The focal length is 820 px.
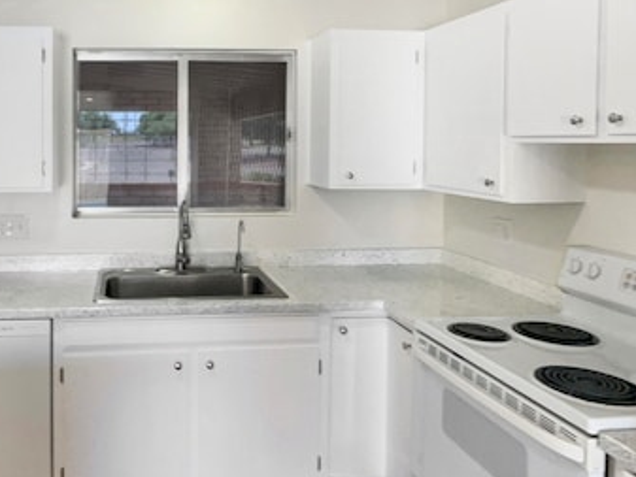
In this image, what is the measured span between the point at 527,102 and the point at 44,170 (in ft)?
6.76

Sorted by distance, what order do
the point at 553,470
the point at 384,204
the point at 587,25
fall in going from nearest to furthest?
1. the point at 553,470
2. the point at 587,25
3. the point at 384,204

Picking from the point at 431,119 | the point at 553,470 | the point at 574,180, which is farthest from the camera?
the point at 431,119

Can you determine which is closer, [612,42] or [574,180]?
[612,42]

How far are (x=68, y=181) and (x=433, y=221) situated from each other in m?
1.81

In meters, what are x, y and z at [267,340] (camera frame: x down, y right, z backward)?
(0.40, -0.20, -3.23)

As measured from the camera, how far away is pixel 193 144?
13.2ft

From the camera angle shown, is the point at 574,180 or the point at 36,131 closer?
the point at 574,180

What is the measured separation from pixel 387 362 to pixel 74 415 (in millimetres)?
1234

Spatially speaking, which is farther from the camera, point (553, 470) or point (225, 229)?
point (225, 229)

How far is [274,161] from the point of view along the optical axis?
161 inches

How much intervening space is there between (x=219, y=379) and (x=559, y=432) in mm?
1677

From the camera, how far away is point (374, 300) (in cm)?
326

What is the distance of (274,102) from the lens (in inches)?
161

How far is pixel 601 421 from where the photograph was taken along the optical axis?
171 cm

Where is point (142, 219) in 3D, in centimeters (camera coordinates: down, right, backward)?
(-9, -84, -397)

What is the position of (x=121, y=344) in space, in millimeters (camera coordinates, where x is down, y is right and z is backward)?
(404, -748, -3140)

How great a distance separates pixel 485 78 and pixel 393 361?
3.74 ft

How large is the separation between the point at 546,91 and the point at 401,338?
3.66 ft

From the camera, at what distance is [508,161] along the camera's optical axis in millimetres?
2789

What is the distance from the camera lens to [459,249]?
4014mm

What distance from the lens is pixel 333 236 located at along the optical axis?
13.5 feet

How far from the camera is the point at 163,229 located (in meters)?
3.99
